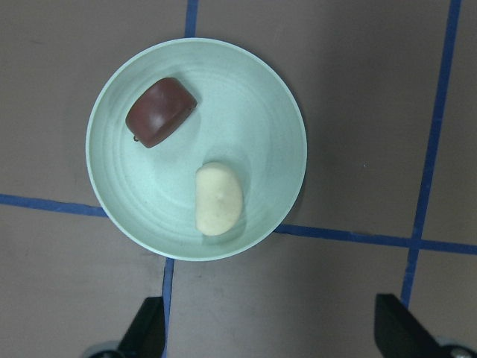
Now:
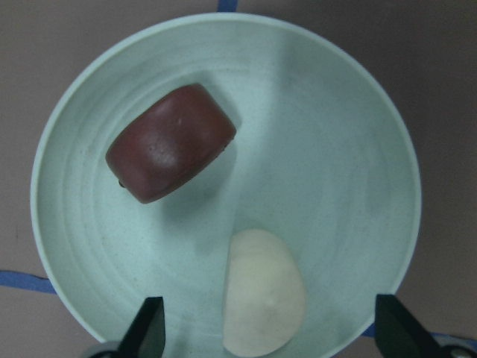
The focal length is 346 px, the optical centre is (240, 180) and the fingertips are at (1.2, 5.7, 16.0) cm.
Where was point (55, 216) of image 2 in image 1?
[99, 161]
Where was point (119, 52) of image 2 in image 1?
[130, 64]
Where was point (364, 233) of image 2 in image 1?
[282, 162]
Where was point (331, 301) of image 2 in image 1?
[266, 207]
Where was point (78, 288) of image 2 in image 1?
[112, 204]
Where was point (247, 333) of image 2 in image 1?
[208, 216]
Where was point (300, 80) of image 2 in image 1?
[233, 72]
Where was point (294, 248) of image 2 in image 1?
[240, 176]
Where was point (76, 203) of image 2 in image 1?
[110, 154]
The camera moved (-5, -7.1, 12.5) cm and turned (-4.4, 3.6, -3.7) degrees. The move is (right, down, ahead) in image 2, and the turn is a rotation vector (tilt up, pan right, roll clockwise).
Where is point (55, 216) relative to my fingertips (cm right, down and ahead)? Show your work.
Same point in image 1: (99, 161)
Lens distortion: small
Without the rotation = (99, 161) rotated by (4.4, -3.6, 3.7) degrees = (74, 123)
Parallax in y = 123 - 216 = -93 px
Pixels from centre = 123 - 180 = -57 px
Depth = (focal length * move down - pixels from centre * move ahead) / parallax = (346 * (-7.1) - (-57) * 12.5) / (-93) = (-2456.6 - (-712.5)) / (-93) = -1744.1 / (-93) = 18.8 cm
Right of the camera = (x - centre x) * depth / focal length = (55 - 240) * 18.8 / 346 = -10.1 cm
Down from the camera = (y - centre y) * depth / focal length = (216 - 180) * 18.8 / 346 = 2.0 cm
Offset = (right, down, depth) - fingertips = (-10.1, 2.0, 18.8) - (1.2, 5.7, 16.0) = (-11.3, -3.7, 2.8) cm
Between the fingers? no
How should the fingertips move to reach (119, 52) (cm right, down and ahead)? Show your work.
Same point in image 1: (130, 64)
Lens distortion: small, but there's too little parallax to triangulate reliably
Depth: about 15.9 cm
Right of the camera = (x - centre x) * depth / focal length = (119 - 240) * 15.9 / 346 = -5.6 cm
Down from the camera = (y - centre y) * depth / focal length = (52 - 180) * 15.9 / 346 = -5.9 cm
Offset = (right, down, depth) - fingertips = (-5.6, -5.9, 15.9) - (1.2, 5.7, 16.0) = (-6.8, -11.6, -0.1) cm
Between the fingers? no
